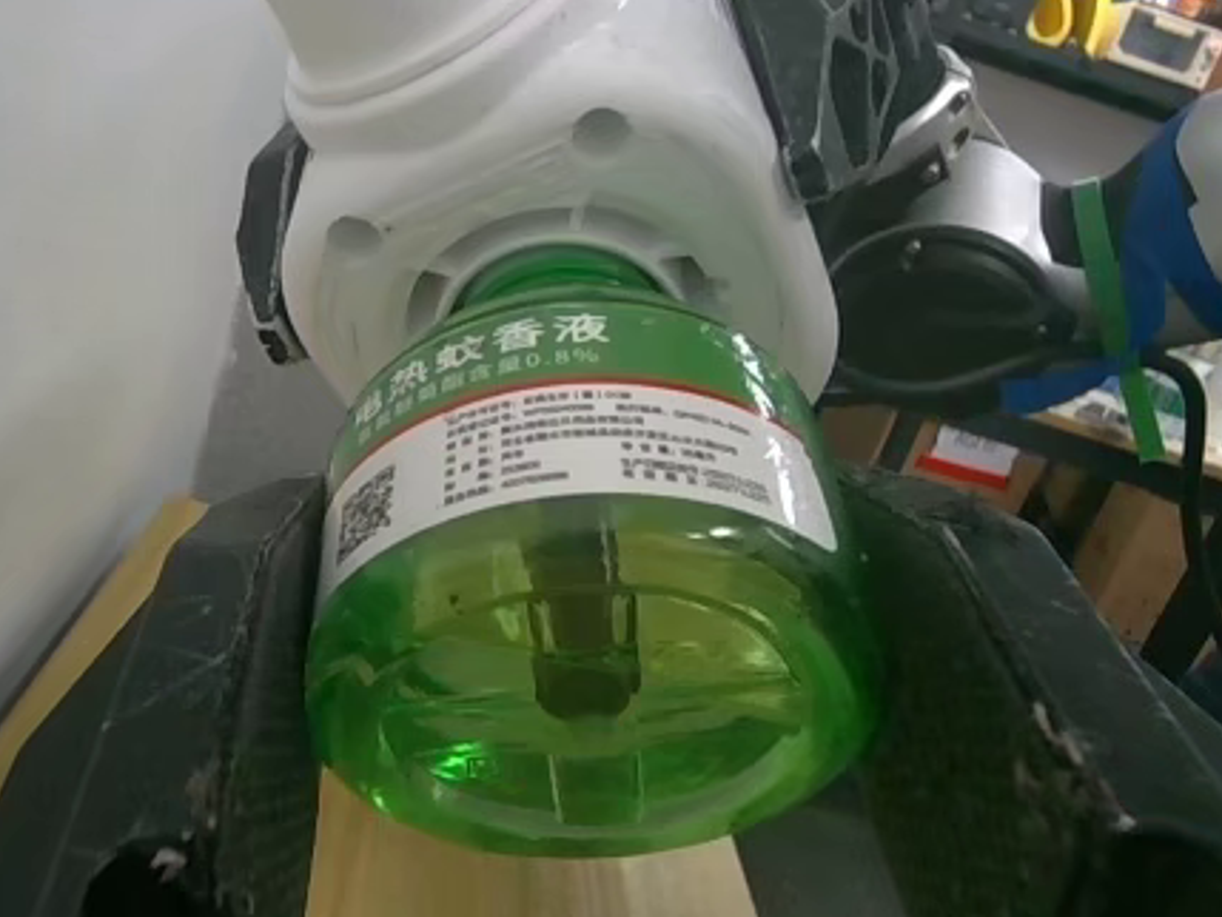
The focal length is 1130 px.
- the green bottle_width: 0.036 m
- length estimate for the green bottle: 0.052 m
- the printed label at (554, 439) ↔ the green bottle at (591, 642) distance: 0.014 m
